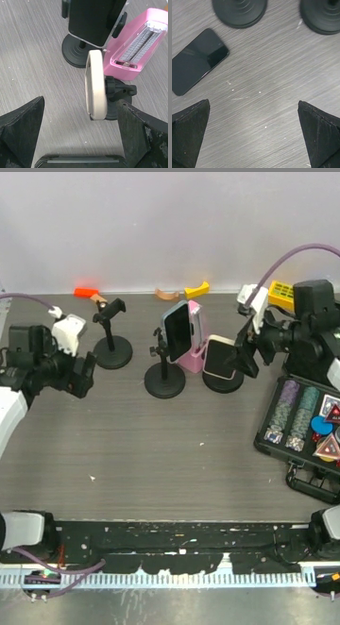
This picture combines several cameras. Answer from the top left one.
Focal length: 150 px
left or right from the gripper to the pink metronome near [136, 45]: Right.
left or right from the gripper to the cream phone near [96, 84]: Right.
the cream phone near [96, 84] offset from the gripper tips along pointing direction: 14 millimetres.
axial distance tip to the pink metronome near [136, 45]: 157 millimetres.
